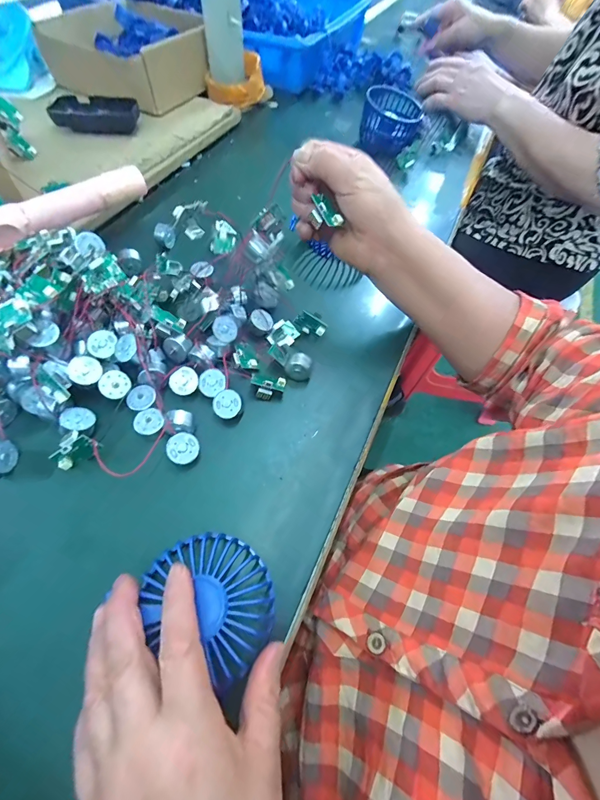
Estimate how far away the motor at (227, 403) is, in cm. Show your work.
Edge pixels: (227, 389), (227, 420)
True size ≈ 2.7 cm
Size in the image = 420 − 389 = 31 px
Focal length ≈ 340 px
Distance = focal length × true size / size in the image = 340 × 2.7 / 31 = 29.6 cm
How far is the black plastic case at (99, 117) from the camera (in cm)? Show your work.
Edge pixels: (46, 111), (139, 116)
True size ≈ 12.7 cm
Size in the image = √((139 − 46)² + (116 − 111)²) = 93 px
Distance = focal length × true size / size in the image = 340 × 12.7 / 93 = 46.4 cm
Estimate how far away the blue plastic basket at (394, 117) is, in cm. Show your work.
Edge pixels: (390, 86), (390, 157)
True size ≈ 11.3 cm
Size in the image = 157 − 86 = 71 px
Distance = focal length × true size / size in the image = 340 × 11.3 / 71 = 54.1 cm
